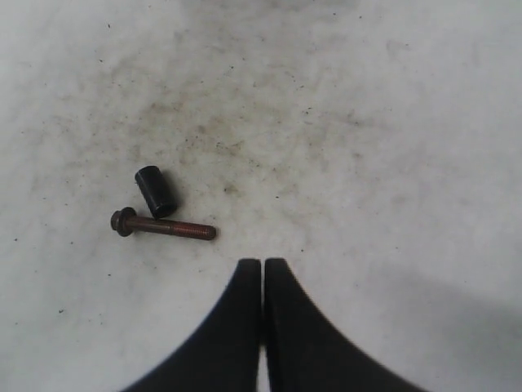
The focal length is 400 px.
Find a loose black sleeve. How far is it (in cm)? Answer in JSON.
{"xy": [154, 190], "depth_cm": 27.1}
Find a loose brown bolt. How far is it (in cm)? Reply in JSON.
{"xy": [162, 227], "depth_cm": 26.6}
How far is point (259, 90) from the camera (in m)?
0.277
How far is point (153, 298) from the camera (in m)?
0.266
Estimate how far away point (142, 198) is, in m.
0.290
